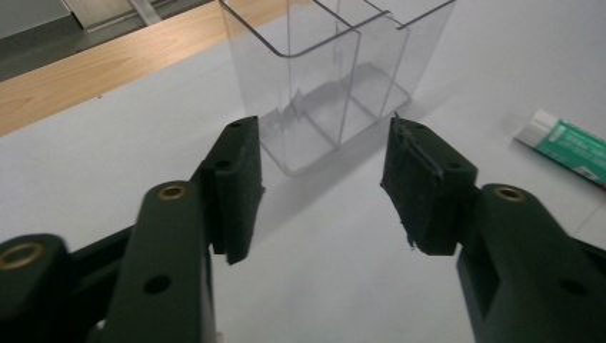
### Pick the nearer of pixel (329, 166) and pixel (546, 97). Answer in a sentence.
The closer one is pixel (329, 166).

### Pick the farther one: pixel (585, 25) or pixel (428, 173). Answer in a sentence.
That would be pixel (585, 25).

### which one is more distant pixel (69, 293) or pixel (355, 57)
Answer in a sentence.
It's pixel (355, 57).

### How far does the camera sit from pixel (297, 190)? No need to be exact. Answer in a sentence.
It's roughly 0.21 m from the lens.

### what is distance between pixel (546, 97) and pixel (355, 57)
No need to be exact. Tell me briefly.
Roughly 0.20 m.

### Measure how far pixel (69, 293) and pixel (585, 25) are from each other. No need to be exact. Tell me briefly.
Approximately 0.44 m.

